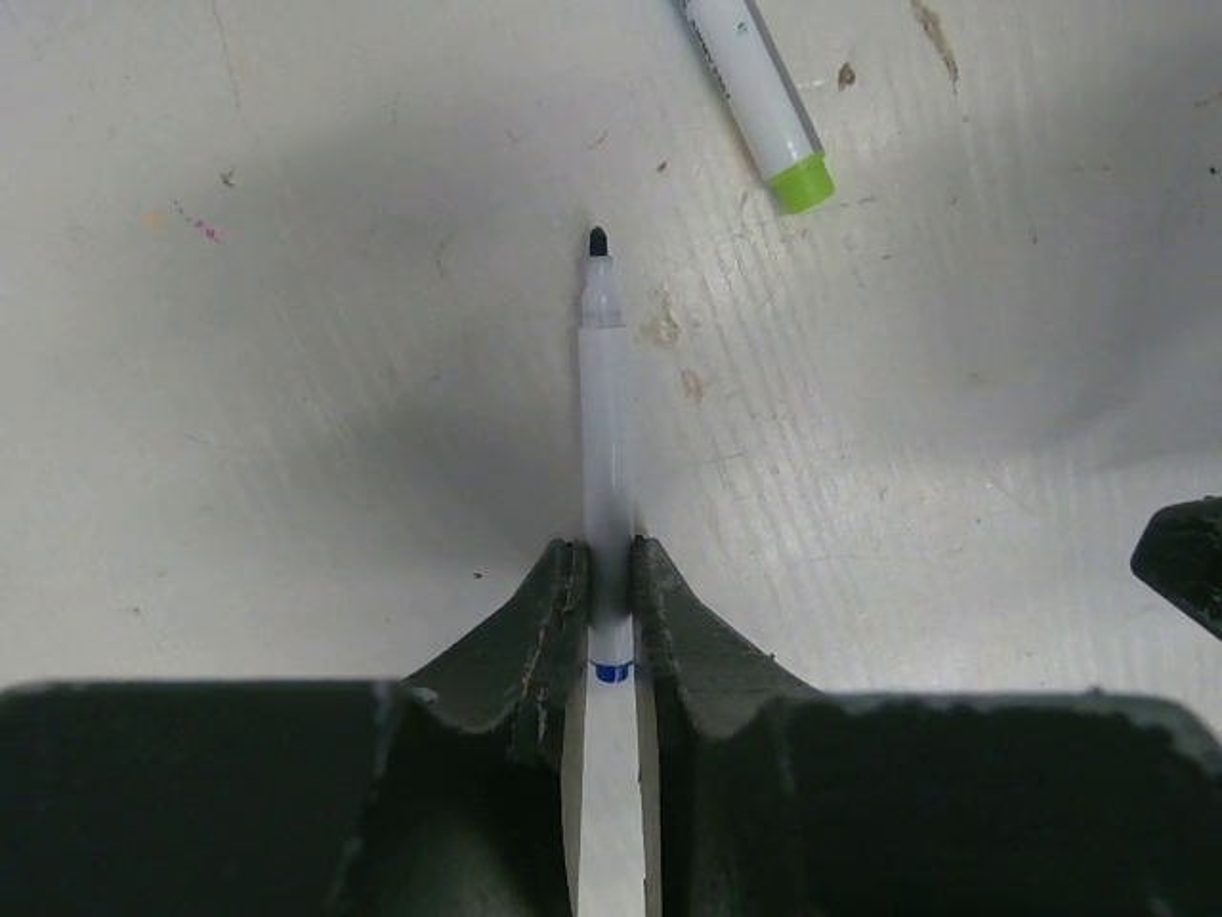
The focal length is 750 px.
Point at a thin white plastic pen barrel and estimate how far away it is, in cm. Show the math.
Location: (604, 335)
Edge pixels: (601, 230), (612, 680)
Span in the image = √((612 − 601)² + (680 − 230)²) = 450 px
Real span ≈ 9.0 cm
Depth = focal length × real span ÷ span in the image = 750 × 9.0 ÷ 450 = 15.0 cm
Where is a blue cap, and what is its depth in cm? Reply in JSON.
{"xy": [608, 673], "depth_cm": 15.7}
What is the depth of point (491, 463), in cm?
14.7
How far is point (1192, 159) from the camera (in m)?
0.134
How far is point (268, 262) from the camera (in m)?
0.136
